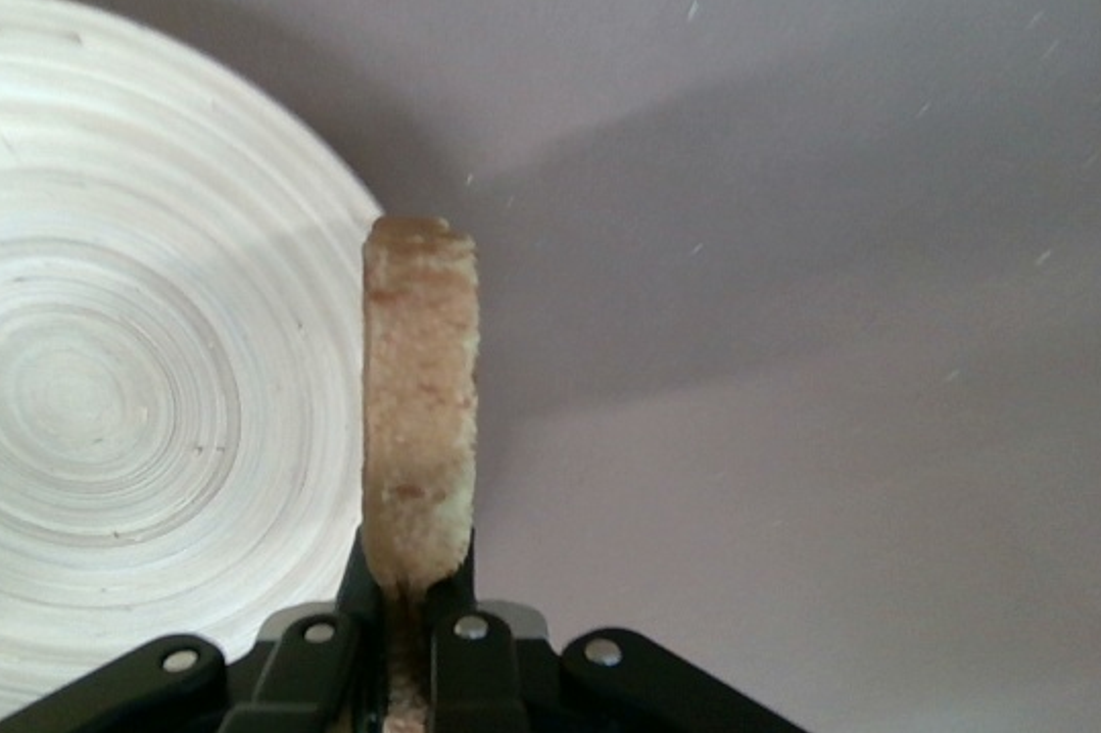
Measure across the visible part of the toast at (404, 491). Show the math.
Real size ≈ 1.7 cm
Edges: (364, 491), (473, 492)
Size in pixels = √((473 - 364)² + (492 - 491)²) = 109 px
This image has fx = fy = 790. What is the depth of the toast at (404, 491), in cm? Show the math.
Distance = focal length · real size / size in pixels = 790 · 1.7 / 109 = 12.3 cm
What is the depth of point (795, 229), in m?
0.302
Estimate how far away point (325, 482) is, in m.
0.302
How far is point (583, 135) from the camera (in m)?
0.291
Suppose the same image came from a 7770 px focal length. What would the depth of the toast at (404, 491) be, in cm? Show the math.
Distance = focal length · real size / size in pixels = 7770 · 1.7 / 109 = 121.2 cm
